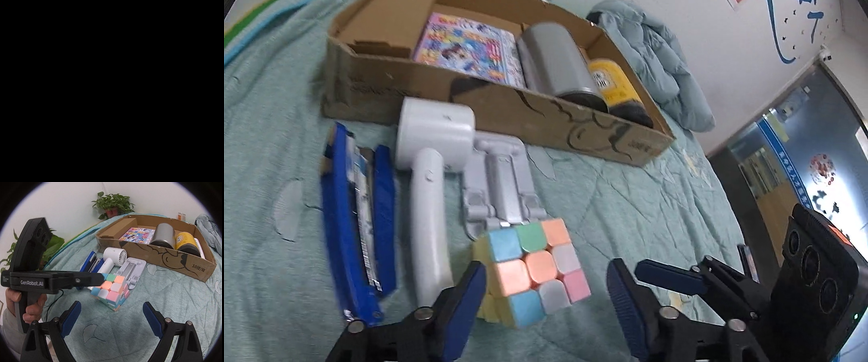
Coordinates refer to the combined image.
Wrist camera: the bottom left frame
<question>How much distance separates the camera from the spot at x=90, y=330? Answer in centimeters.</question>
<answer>16.2 centimeters.</answer>
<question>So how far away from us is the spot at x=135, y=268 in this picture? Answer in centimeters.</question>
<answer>23.1 centimeters.</answer>
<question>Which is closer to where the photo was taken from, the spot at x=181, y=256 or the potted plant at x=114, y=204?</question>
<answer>The spot at x=181, y=256.</answer>
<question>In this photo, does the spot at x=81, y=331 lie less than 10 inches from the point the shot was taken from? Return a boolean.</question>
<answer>True</answer>
